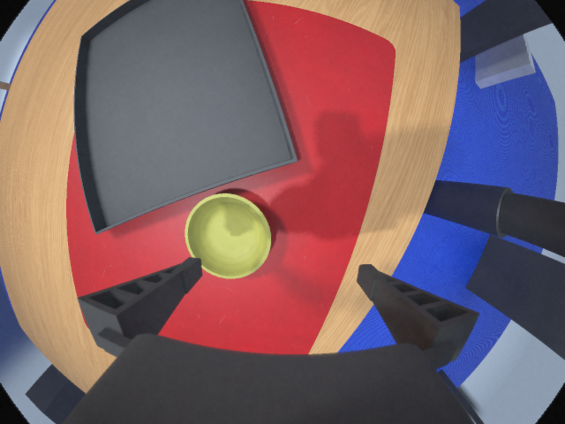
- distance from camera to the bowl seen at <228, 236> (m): 0.198
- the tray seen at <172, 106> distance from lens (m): 0.172
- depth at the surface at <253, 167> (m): 0.188
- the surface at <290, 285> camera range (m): 0.215
